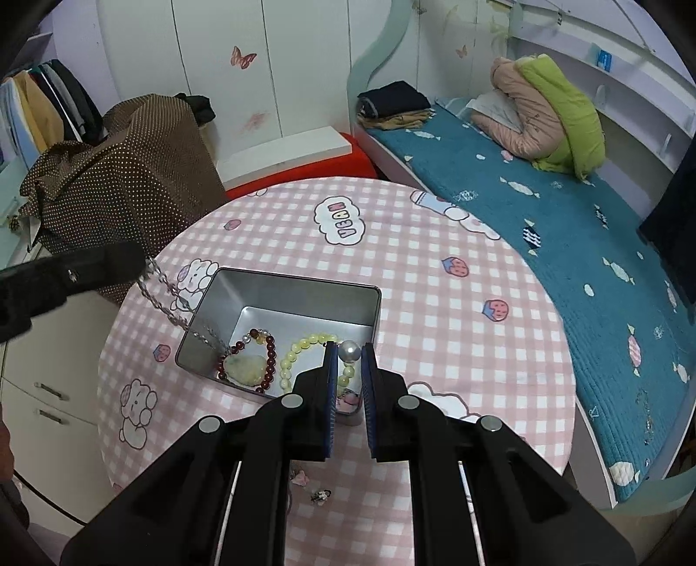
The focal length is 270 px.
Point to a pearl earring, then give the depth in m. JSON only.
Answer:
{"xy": [349, 351], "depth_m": 0.129}

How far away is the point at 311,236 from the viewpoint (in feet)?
1.070

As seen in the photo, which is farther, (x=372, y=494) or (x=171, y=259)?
(x=171, y=259)

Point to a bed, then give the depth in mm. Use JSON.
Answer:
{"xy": [566, 227], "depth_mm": 693}

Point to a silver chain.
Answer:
[177, 319]

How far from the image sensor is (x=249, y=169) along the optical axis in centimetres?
105.0

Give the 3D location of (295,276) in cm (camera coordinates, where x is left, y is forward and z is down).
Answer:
(4.0, 20.6, -0.5)

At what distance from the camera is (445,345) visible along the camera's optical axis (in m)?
0.232

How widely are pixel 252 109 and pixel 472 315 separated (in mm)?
1332

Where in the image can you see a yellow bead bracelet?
(305, 342)

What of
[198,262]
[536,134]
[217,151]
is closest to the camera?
[198,262]

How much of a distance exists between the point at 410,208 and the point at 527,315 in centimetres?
20.1

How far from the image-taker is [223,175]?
105.5 cm

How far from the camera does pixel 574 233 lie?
0.673 meters

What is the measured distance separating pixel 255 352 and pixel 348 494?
15.4 cm

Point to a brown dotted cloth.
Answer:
[118, 174]

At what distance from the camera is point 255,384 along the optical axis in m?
0.217

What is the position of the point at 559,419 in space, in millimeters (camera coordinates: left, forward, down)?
(-201, 169, 129)

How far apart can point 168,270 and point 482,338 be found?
1.296ft

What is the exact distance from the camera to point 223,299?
229mm

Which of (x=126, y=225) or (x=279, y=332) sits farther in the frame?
(x=126, y=225)

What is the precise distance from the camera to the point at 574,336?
0.477m

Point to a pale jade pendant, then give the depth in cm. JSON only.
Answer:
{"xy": [246, 368], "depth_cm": 22.2}
